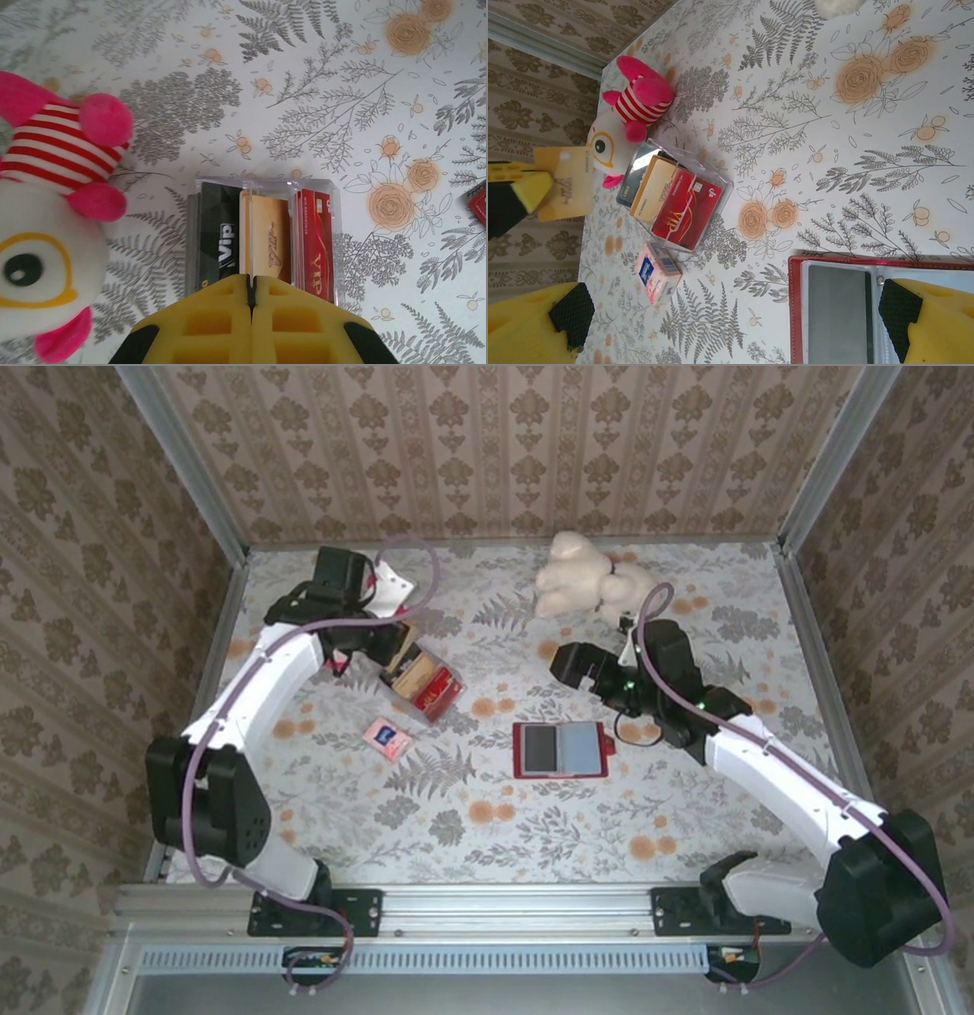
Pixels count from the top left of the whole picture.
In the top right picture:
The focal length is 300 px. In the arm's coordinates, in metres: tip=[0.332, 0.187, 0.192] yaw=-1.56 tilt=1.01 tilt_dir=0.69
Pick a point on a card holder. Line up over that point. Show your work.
Card holder: pixel (837, 299)
Where the gripper would land: (907, 275)
Offset right in the picture ≈ -0.051 m
Offset up in the picture ≈ -0.018 m
Picture right, in the arm's axes = (cos(yaw), sin(yaw)) = (cos(-1.56), sin(-1.56)) = (0.011, -1.000)
Picture up, in the arm's axes = (-sin(yaw), cos(yaw)) = (1.000, 0.011)
Move = offset right · picture right + offset up · picture up = -0.051 · (0.011, -1.000) + (-0.018) · (1.000, 0.011) = (-0.019, 0.051) m
Goal = tip + move = (0.332, 0.187) + (-0.019, 0.051) = (0.313, 0.238) m
Distance to move = √((-0.019)² + 0.051²) = 0.054 m
Lined up before the move (within 0.02 m)? 0.054 ≥ 0.02, so no
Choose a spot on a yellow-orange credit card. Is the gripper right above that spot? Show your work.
Yellow-orange credit card: pixel (564, 193)
Where the gripper would land: (907, 275)
Offset right in the picture ≈ -0.264 m
Offset up in the picture ≈ 0.084 m
Picture right, in the arm's axes = (cos(yaw), sin(yaw)) = (cos(-1.56), sin(-1.56)) = (0.011, -1.000)
Picture up, in the arm's axes = (-sin(yaw), cos(yaw)) = (1.000, 0.011)
Move = offset right · picture right + offset up · picture up = -0.264 · (0.011, -1.000) + 0.084 · (1.000, 0.011) = (0.081, 0.265) m
Goal = tip + move = (0.332, 0.187) + (0.081, 0.265) = (0.413, 0.452) m
Distance to move = √(0.081² + 0.265²) = 0.277 m
Lined up (within 0.02 m)? 0.277 ≥ 0.02, so no
